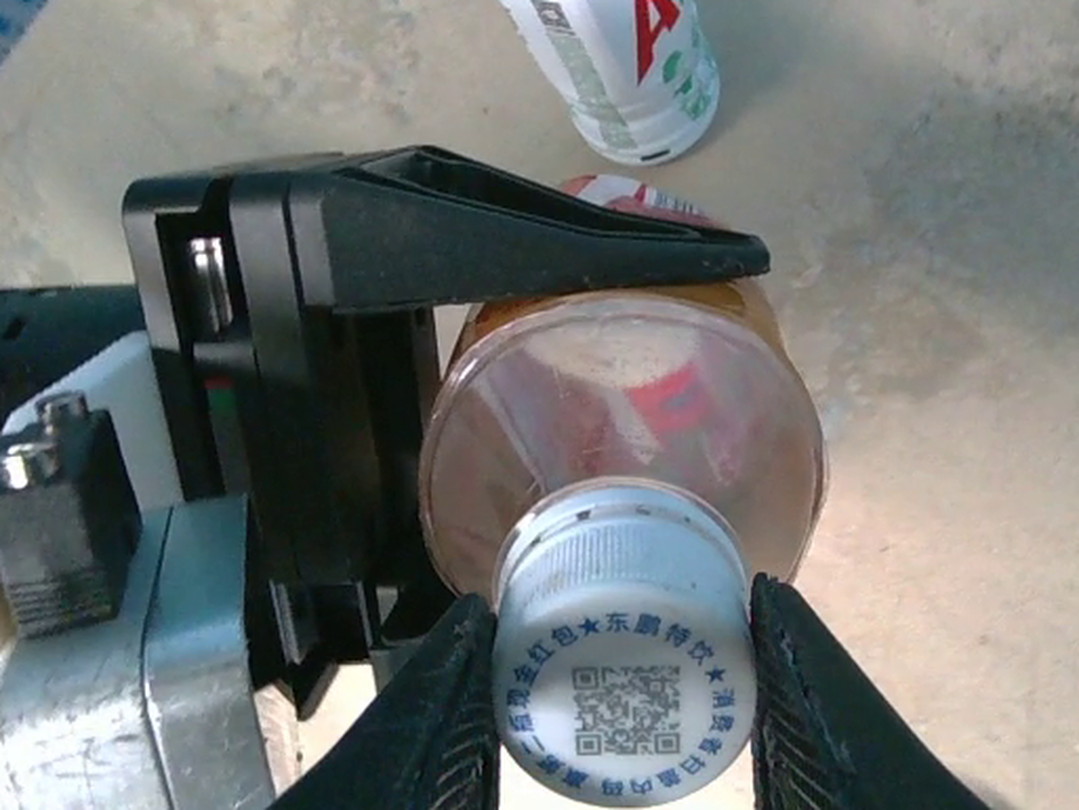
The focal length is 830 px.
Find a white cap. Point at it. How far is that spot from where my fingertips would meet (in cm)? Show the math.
Where the fingertips would meet: at (629, 631), depth ≈ 9.6 cm
White cap: at (623, 644), depth ≈ 8.5 cm
Ahead = object depth − fingertip depth = 8.5 − 9.6 = -1.1 cm
Right of the fingertips ≈ -0.1 cm
Down from the fingertips ≈ -0.2 cm
Distance = √(ahead² + right² + down²) = √((-1.1)² + (-0.1)² + (-0.2)²) = 1.1 cm
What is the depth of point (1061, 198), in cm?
32.2
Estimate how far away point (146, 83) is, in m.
0.471
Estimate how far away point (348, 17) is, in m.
0.441
